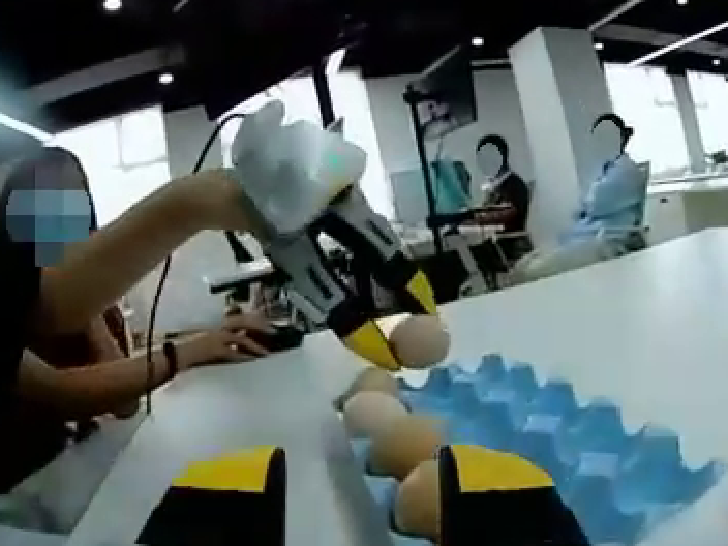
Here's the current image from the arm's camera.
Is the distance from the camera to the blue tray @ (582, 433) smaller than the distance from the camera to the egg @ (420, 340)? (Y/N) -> Y.
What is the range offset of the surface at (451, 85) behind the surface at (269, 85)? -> Close to 837 mm.
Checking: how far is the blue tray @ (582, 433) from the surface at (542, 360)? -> About 186 mm, straight-line.
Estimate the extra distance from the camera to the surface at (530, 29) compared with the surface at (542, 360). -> 3582 mm behind.
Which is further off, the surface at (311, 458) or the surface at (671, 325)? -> The surface at (671, 325) is the more distant one.
